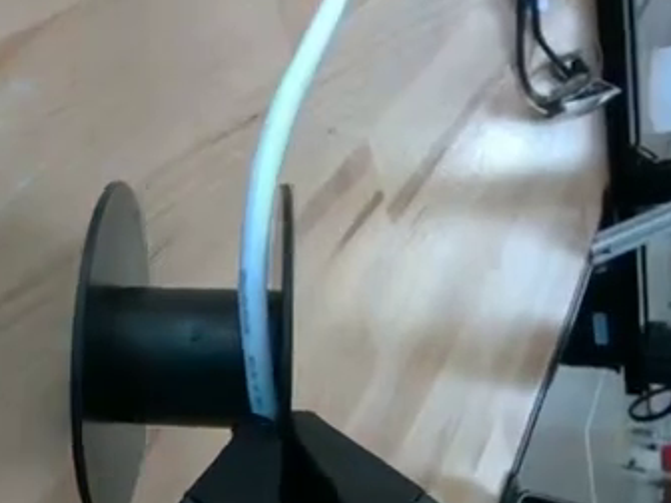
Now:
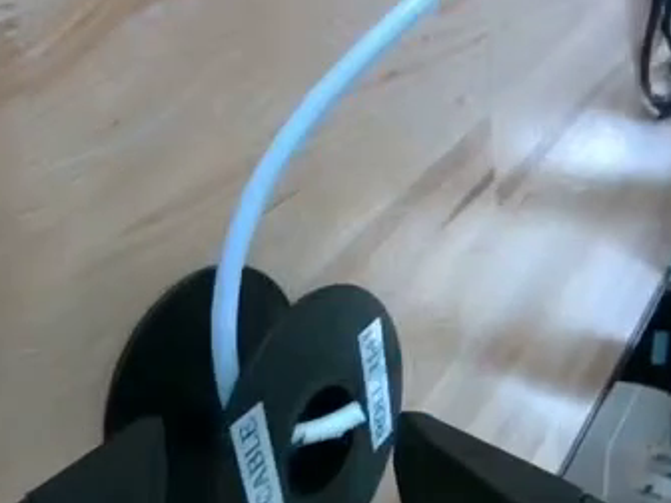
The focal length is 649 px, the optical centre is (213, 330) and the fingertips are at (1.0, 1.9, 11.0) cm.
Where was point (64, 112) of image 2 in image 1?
out of view
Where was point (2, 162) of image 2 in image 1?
out of view
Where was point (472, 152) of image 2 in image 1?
[354, 177]
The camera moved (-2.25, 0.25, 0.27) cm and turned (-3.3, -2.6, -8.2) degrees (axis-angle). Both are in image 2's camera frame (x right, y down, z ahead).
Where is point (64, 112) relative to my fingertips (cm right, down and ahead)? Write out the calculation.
Match in image 1: out of view, so can't triangulate
Depth ≈ 12.6 cm
Right of the camera = (x − centre x) × depth ÷ focal length = (64 − 213) × 12.6 ÷ 649 = -2.9 cm
Down from the camera = (y − centre y) × depth ÷ focal length = (112 − 330) × 12.6 ÷ 649 = -4.2 cm
Offset = (right, down, depth) − fingertips = (-2.9, -4.2, 12.6) − (1.0, 1.9, 11.0) = (-3.9, -6.1, 1.6) cm
Between the fingers? no
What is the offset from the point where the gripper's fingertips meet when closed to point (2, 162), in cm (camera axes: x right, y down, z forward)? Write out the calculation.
Match in image 1: out of view, so can't triangulate
Depth ≈ 11.9 cm
Right of the camera = (x − centre x) × depth ÷ focal length = (2 − 213) × 11.9 ÷ 649 = -3.9 cm
Down from the camera = (y − centre y) × depth ÷ focal length = (162 − 330) × 11.9 ÷ 649 = -3.1 cm
Offset = (right, down, depth) − fingertips = (-3.9, -3.1, 11.9) − (1.0, 1.9, 11.0) = (-4.9, -5.0, 0.9) cm
Between the fingers? no
